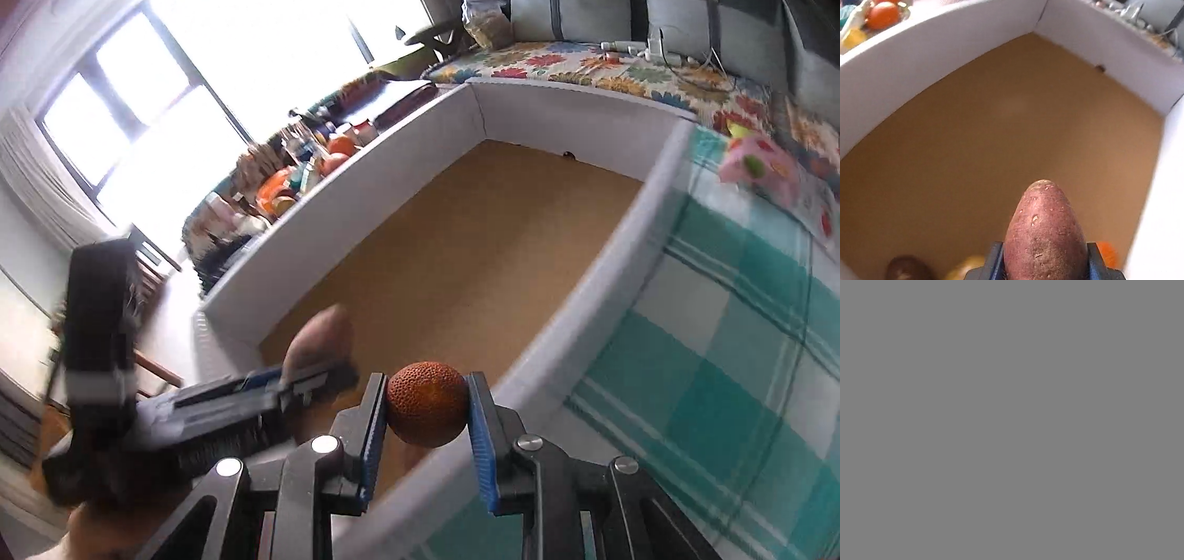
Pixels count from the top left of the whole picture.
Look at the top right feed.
Between the point at column 864, row 235 and the reddish-brown sweet potato at pixel column 1043, row 270, which is nearer the lens?
reddish-brown sweet potato at pixel column 1043, row 270
How far does the camera sit from the white-walled box at pixel column 953, row 34 in millimetres? A rough figure will do.
253
How far from the camera would you say the point at column 1068, row 11 is in millimetres? A rough figure will do.
367
